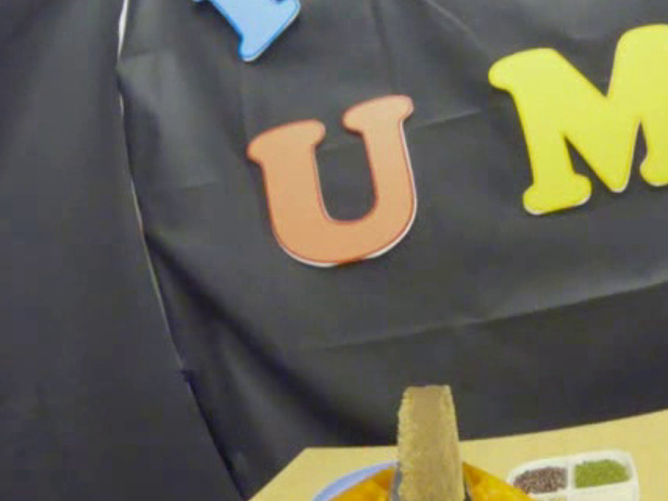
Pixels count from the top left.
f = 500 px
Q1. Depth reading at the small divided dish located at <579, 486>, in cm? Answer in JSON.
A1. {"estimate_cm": 47.9}

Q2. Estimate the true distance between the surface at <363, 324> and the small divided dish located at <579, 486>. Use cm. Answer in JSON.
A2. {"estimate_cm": 49.0}

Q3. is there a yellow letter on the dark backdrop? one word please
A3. yes

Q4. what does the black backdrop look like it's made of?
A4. some kind of fabric

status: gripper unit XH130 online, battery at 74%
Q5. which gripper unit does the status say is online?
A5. the status says gripper unit XH130 is online.

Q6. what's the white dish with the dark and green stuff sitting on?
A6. it's sitting on the light tan tabletop.

